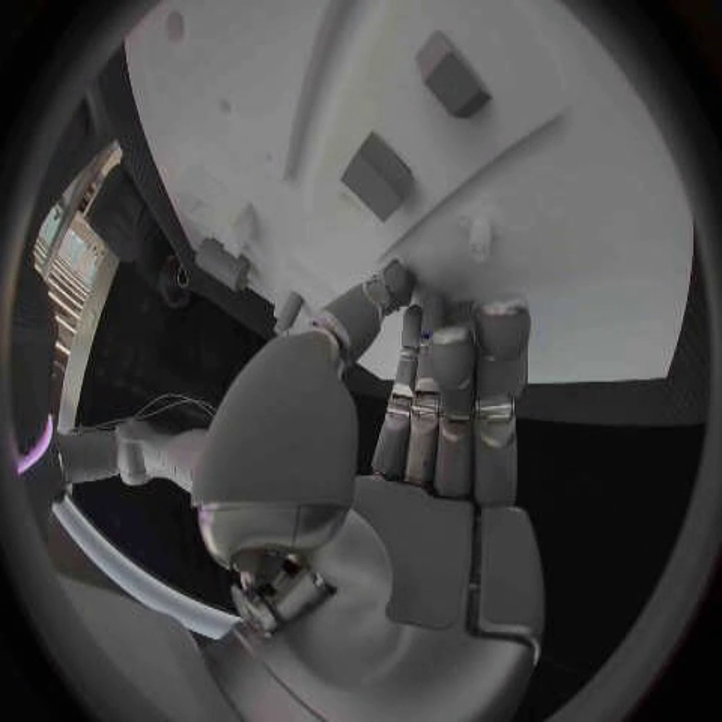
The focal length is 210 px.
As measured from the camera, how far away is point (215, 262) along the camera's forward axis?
0.573ft

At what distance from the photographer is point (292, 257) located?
0.532ft

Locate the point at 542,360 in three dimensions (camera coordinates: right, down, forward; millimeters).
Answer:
(142, -2, 127)

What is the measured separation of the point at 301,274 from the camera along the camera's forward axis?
0.542 ft

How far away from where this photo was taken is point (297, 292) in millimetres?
187

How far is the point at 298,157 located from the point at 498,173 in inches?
3.71

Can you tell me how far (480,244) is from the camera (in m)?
0.071

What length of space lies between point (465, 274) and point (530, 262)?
0.125 ft

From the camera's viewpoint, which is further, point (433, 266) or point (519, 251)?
point (433, 266)

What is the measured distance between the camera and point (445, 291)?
126 millimetres

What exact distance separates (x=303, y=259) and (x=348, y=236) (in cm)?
6.0

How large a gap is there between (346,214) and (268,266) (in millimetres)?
135

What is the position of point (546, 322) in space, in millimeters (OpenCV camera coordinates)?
(117, -21, 99)

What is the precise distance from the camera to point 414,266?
122 mm

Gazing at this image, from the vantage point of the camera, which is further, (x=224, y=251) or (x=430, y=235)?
(x=224, y=251)

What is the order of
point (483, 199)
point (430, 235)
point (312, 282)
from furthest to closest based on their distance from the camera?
point (312, 282)
point (430, 235)
point (483, 199)

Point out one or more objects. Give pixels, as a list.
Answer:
- board (602, 256)

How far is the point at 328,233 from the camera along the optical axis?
0.398ft
